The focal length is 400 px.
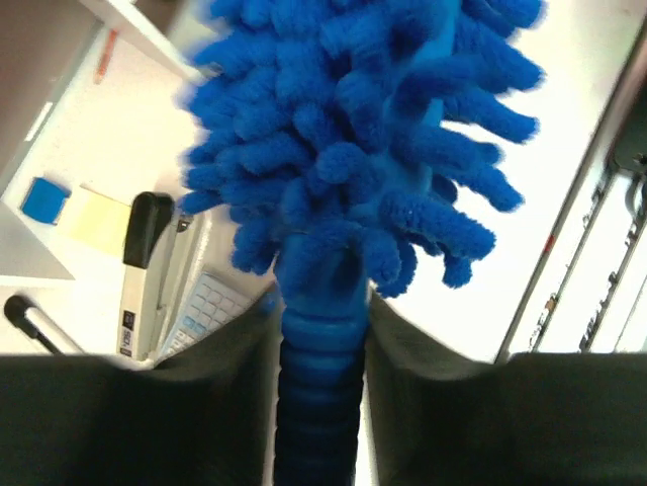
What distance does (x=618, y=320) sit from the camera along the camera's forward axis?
0.27 meters

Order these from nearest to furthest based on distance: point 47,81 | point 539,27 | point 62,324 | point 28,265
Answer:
point 539,27 → point 28,265 → point 62,324 → point 47,81

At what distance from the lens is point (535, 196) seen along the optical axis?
0.988 ft

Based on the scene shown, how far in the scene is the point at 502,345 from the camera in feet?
0.95

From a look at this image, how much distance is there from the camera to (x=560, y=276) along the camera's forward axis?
0.29 metres

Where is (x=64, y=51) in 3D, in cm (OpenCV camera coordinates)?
(-29.5, -21.7, 44.7)

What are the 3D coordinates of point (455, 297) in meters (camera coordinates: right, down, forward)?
(0.101, 0.042, 0.306)

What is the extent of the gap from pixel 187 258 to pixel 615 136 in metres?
0.36

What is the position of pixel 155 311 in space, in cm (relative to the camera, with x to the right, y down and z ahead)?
(-14.7, 6.0, 34.6)

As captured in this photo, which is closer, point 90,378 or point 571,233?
point 90,378

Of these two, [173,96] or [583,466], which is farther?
[173,96]

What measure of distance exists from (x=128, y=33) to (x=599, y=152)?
1.374 feet

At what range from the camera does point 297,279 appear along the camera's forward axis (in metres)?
0.09

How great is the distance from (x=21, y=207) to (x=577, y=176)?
1.720 feet

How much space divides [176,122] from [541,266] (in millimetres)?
360

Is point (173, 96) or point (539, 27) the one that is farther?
point (173, 96)

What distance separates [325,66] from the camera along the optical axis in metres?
0.08

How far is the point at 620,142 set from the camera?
0.28 metres

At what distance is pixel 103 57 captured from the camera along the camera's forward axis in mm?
446

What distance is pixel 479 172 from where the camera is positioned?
0.274ft

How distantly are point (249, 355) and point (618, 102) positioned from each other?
343mm

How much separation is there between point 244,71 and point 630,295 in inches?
12.00

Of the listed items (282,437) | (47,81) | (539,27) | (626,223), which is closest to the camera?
(282,437)
